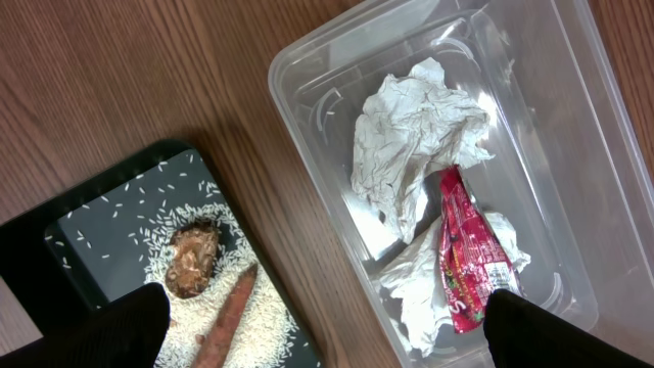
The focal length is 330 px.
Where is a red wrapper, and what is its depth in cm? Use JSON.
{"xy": [475, 265], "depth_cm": 27.1}
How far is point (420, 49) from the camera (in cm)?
28.5
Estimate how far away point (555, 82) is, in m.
0.24
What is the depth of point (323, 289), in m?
0.32
